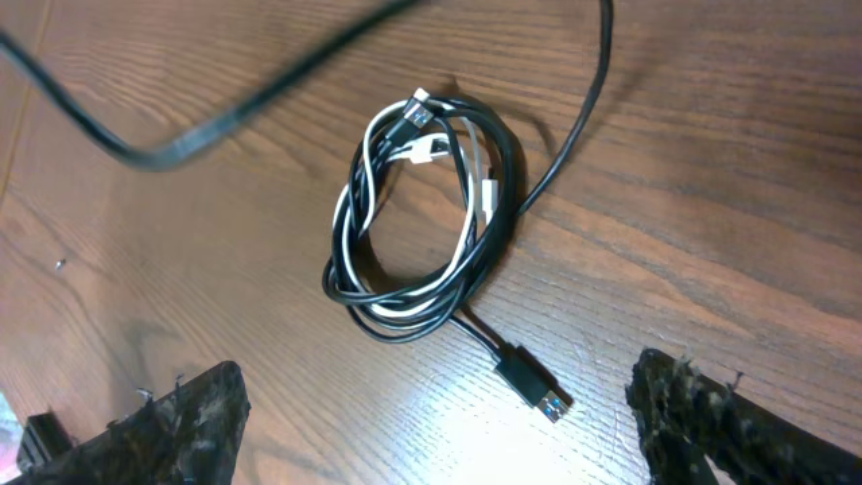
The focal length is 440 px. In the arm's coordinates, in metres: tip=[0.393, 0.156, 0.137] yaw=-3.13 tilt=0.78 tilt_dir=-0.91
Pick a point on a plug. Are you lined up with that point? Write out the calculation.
Plug: at (535, 384)
Where the gripper would land if lowered straight down: (576, 353)
Gap right in the image ≈ -0.021 m
Gap up in the image ≈ -0.016 m
Image right, in the arm's axes = (cos(yaw), sin(yaw)) = (cos(-3.13), sin(-3.13)) = (-1.000, -0.012)
Image up, in the arm's axes = (-sin(yaw), cos(yaw)) = (0.012, -1.000)
Move = gap right × image right + gap up × image up = -0.021 × (-1.000, -0.012) + (-0.016) × (0.012, -1.000) = (0.021, 0.016) m
Goal = tip + move = (0.393, 0.156) + (0.021, 0.016) = (0.414, 0.172) m
Length of the move = √(0.021² + 0.016²) = 0.026 m
Lined up (within 0.02 m)? 0.026 ≥ 0.02, so no
